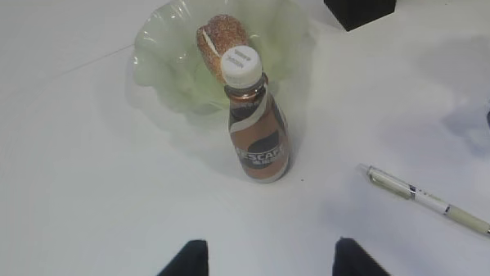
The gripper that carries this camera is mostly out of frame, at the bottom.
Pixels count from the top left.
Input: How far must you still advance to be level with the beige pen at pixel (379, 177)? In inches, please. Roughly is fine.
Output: 11in ahead.
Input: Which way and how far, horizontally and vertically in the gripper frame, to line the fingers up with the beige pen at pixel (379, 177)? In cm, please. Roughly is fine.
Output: You'd move 12cm to the right and 9cm down.
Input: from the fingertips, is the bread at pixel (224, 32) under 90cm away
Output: Yes.
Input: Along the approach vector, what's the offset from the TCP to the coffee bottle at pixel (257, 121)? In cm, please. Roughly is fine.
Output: About 24cm along the axis.
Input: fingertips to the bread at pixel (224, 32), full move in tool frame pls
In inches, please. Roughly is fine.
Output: Shift 2in to the left, 2in up and 16in forward.
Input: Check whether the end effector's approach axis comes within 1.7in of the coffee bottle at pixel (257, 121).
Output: Yes.
